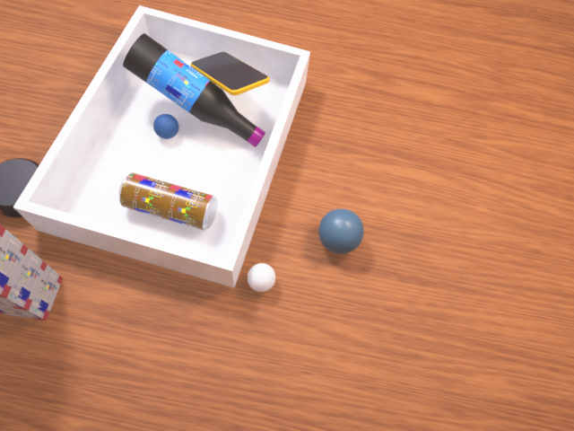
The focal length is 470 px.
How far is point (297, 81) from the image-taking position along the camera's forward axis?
0.745 metres

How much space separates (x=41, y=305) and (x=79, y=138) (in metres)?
0.249

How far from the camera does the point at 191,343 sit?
63.2 centimetres

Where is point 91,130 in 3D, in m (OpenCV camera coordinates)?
(-0.303, -0.131, 0.730)

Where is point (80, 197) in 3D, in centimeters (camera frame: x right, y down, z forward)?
(-31.2, -2.6, 71.1)

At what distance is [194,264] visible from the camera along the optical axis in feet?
2.040

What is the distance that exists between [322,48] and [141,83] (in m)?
0.339

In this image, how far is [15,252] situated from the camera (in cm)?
53.5

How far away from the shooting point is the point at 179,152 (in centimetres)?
75.8

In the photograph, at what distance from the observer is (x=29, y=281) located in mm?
573

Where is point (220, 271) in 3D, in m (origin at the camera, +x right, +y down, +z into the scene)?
(-0.088, 0.074, 0.618)

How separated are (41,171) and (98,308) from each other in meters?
0.203

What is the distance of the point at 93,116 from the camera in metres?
0.725

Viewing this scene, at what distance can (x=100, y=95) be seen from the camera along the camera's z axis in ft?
2.391

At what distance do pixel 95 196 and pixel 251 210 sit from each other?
25.4 centimetres

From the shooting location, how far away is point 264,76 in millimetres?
705

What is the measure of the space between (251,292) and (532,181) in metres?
0.510

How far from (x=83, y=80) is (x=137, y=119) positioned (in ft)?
0.426
